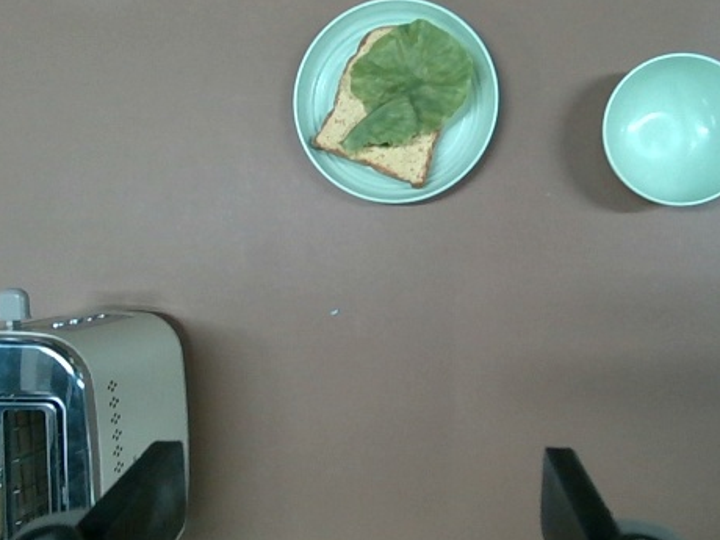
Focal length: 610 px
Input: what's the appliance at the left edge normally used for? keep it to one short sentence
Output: it's used for toasting slices of bread.
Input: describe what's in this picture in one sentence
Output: a slice of bread topped with a leafy green sits on a mint plate, with an empty mint bowl to the right, a toaster at the lower left and two dark gripper fingers at the bottom edge.
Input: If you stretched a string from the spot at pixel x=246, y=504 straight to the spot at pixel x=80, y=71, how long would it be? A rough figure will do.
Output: approx 0.49m
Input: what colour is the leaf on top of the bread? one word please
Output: green
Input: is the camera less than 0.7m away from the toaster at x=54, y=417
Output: yes
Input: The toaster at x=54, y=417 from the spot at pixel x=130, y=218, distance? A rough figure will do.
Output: It comes to 0.24m.
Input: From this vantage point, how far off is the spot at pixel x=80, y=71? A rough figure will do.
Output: Its depth is about 0.66m.
